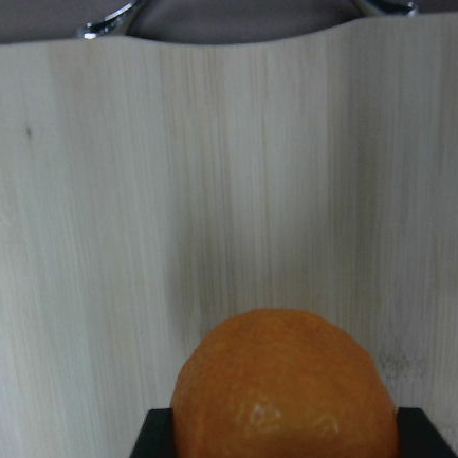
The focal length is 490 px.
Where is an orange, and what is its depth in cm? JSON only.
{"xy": [285, 411], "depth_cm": 13.4}
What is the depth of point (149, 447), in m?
0.127
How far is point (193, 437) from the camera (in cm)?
14.0
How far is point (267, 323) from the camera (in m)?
0.163
